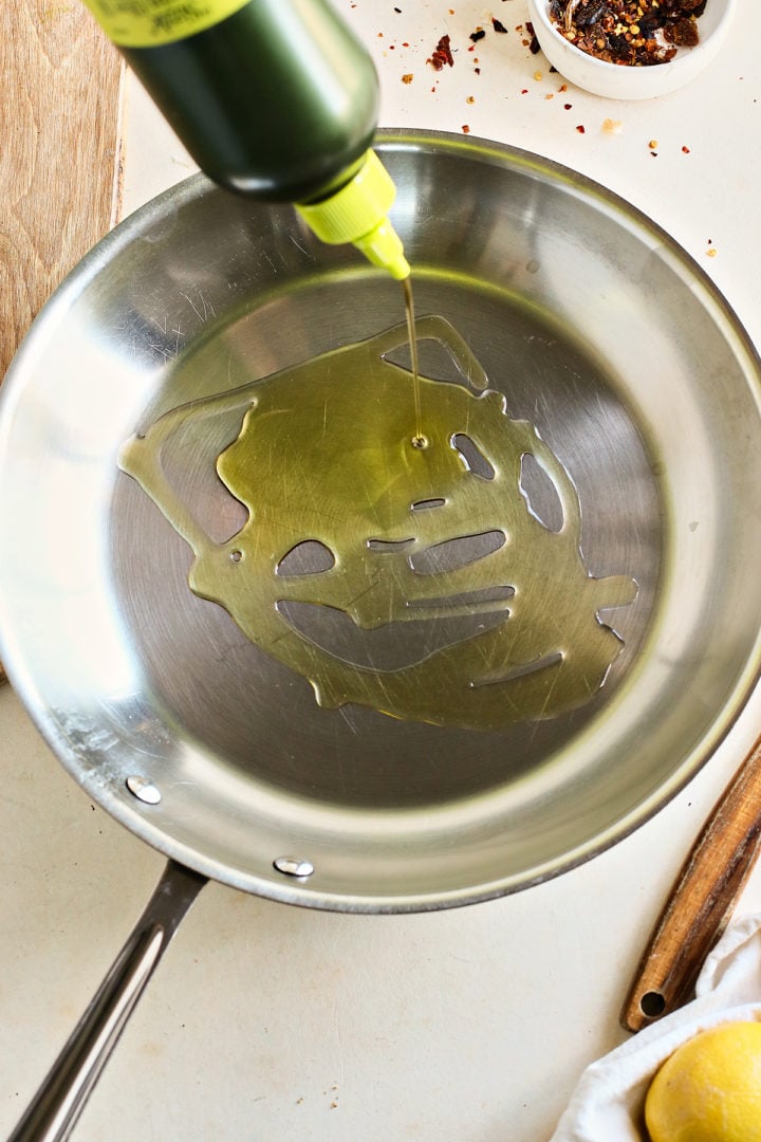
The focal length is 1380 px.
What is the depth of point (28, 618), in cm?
52.6
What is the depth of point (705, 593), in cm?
54.3
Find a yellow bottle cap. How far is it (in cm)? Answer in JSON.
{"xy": [362, 217], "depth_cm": 43.4}
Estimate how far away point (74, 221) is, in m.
0.55
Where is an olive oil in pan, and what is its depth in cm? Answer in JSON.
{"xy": [398, 540], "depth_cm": 55.6}
